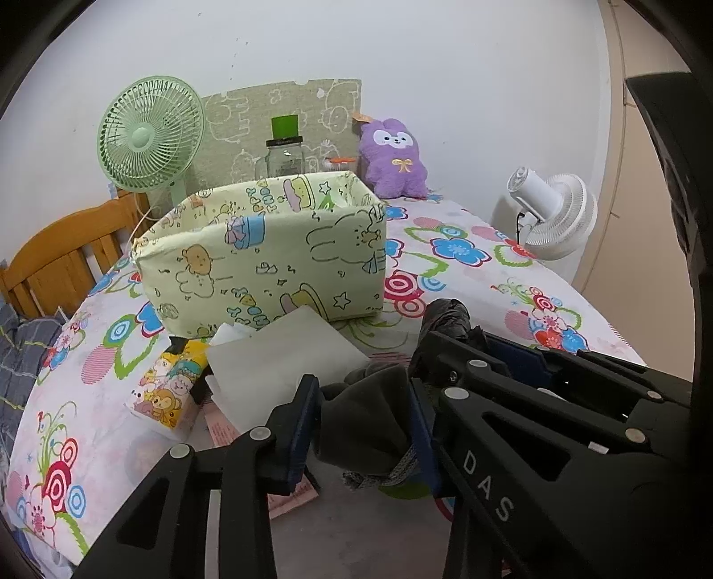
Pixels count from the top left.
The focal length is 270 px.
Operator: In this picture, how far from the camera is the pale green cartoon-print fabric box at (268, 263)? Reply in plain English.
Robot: That's 18.1 centimeters.
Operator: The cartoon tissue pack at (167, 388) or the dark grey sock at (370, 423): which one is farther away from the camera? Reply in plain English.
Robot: The cartoon tissue pack is deeper.
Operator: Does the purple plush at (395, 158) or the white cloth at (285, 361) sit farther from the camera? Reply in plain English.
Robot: The purple plush is deeper.
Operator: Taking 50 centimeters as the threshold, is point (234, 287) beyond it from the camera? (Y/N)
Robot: N
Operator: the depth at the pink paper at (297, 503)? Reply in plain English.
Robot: Close to 11.3 centimeters.
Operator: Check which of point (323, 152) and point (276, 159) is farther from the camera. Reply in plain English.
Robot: Point (323, 152) lies farther out.
